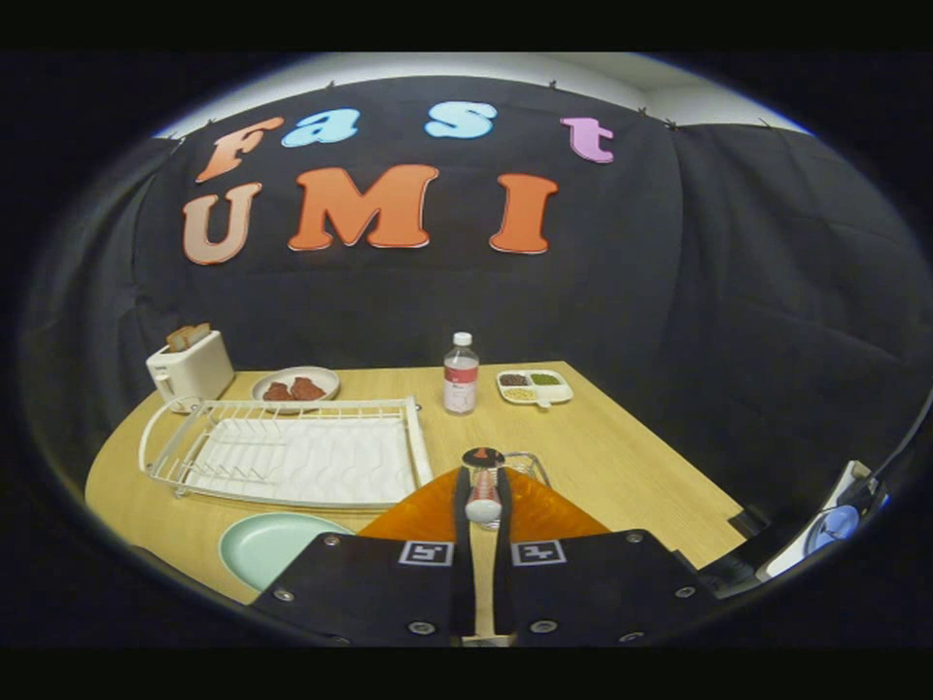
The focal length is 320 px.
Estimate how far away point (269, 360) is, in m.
0.793
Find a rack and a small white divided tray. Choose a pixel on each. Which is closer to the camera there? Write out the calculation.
Rack: at (291, 453), depth ≈ 43.7 cm
Small white divided tray: at (554, 392), depth ≈ 68.4 cm
Comparison: 43.7 < 68.4
Closer to the camera: rack
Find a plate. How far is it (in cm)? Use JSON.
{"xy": [264, 541], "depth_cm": 26.0}
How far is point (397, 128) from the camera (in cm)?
55.4
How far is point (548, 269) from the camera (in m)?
0.832
